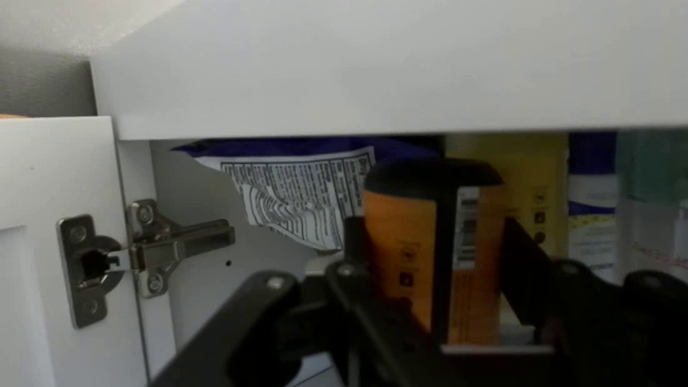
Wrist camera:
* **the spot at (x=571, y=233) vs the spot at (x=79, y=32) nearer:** The spot at (x=571, y=233).
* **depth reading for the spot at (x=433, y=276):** 13.9 cm.
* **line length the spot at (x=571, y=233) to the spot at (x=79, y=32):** 31.9 cm.
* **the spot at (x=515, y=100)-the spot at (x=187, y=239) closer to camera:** The spot at (x=515, y=100).
